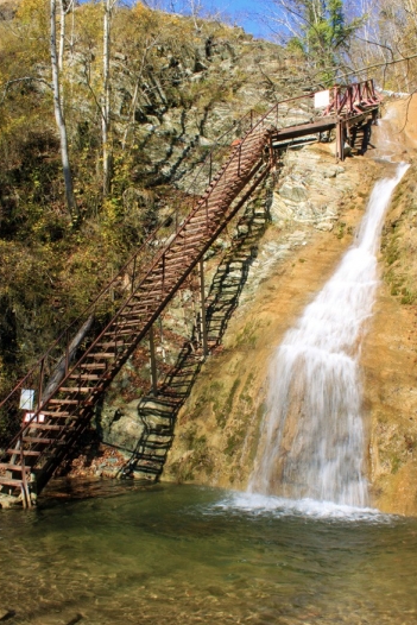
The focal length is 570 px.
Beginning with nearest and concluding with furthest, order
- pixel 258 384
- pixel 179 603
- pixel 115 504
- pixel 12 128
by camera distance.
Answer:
pixel 179 603
pixel 115 504
pixel 258 384
pixel 12 128

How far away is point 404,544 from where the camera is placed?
8300 mm

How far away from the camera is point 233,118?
25834 millimetres

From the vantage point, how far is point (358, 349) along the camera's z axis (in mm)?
12898

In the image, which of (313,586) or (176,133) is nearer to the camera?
(313,586)

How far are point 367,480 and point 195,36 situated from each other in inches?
1081

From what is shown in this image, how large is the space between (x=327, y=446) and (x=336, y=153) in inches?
509

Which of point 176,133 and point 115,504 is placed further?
point 176,133

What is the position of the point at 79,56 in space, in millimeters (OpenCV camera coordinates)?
(-5913, -11682, 26230)

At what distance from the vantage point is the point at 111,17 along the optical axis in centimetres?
2177

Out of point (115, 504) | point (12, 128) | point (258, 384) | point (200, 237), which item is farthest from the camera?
point (12, 128)

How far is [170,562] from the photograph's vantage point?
25.5 feet

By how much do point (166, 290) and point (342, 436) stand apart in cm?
603

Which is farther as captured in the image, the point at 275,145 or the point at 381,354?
the point at 275,145

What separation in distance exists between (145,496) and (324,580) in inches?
220

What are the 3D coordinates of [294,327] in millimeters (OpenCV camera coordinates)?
(2205, 385, 14566)

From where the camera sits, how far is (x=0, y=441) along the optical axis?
47.7 ft

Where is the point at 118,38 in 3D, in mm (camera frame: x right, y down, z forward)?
(-4179, -12669, 26616)

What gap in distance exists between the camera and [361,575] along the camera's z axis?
23.7 feet

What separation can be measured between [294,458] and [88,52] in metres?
22.3

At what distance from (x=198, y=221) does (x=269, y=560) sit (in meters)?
11.6

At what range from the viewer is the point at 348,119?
2116 centimetres

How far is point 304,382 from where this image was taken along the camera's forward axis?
12544mm
